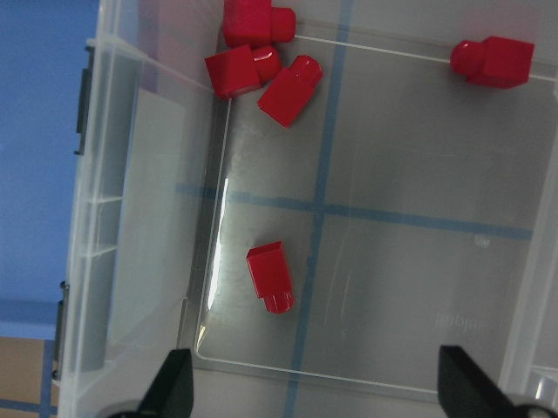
Lateral offset, tool tip to the red block at (266,260) in mm? Leave out the unit. Count left as positive. -> +26
gripper pushed 400 mm where it points... still short of the red block at (266,260)? -> no
